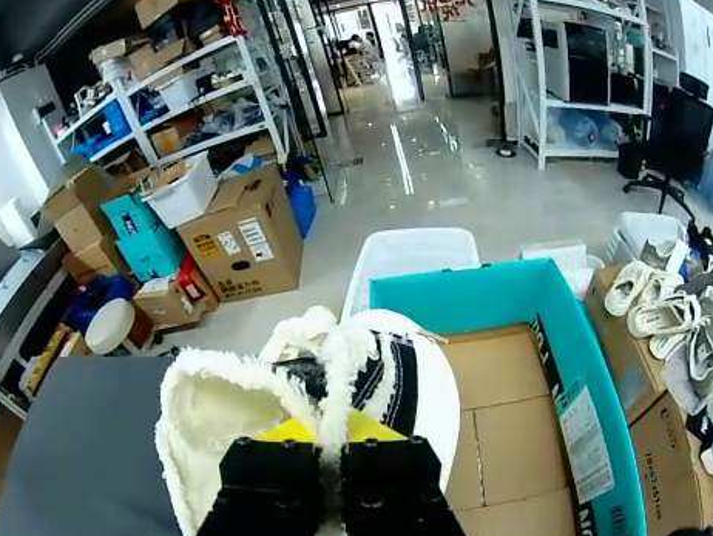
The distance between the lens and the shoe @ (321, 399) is 10.3 centimeters.
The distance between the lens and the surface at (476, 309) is 39.6 centimeters.
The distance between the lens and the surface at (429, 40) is 391.5 centimeters.
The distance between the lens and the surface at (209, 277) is 166.6 centimeters.
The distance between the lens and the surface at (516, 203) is 197.1 centimeters.
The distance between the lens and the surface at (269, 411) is 11.7 centimeters.
